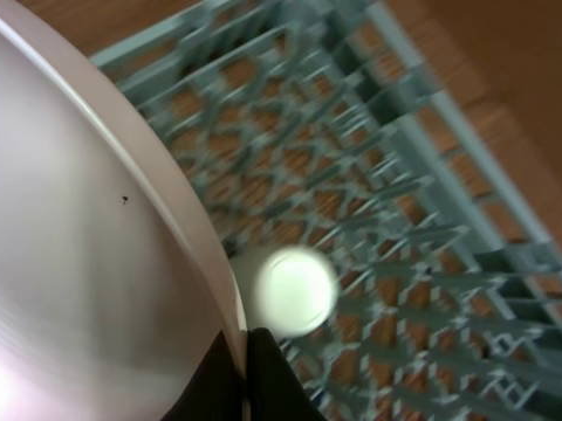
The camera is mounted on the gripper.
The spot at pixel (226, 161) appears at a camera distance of thirty-six centimetres.
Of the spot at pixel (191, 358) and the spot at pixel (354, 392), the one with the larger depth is the spot at pixel (354, 392).
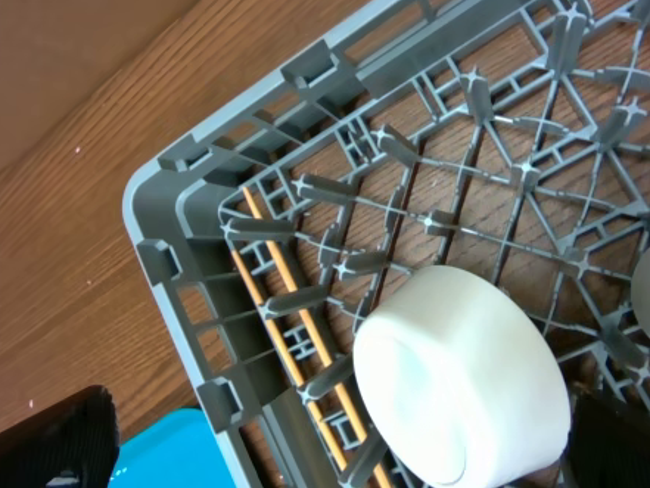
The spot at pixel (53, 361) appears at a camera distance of forty-seven centimetres.
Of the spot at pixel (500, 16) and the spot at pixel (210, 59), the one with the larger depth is the spot at pixel (210, 59).
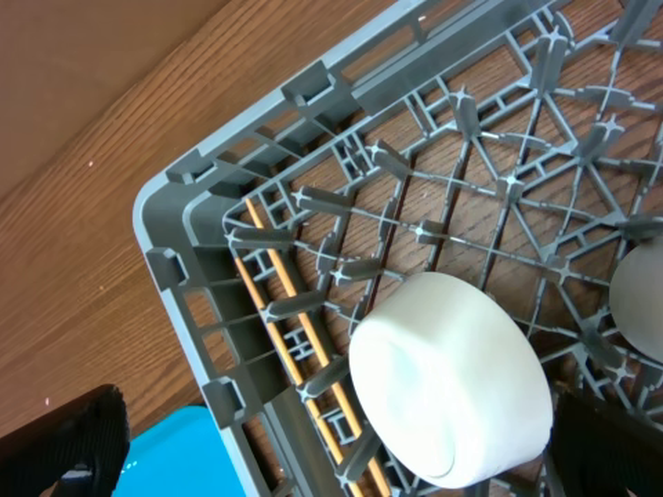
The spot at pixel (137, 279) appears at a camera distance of forty-three centimetres.
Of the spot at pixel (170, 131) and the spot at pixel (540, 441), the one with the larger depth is the spot at pixel (170, 131).
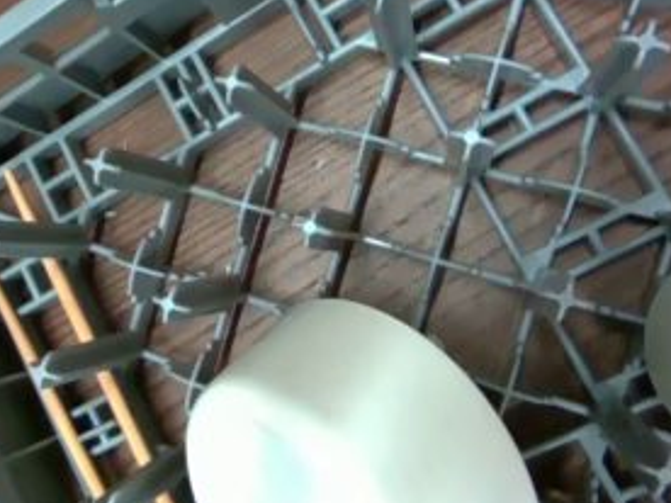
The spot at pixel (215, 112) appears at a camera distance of thirty-three centimetres.
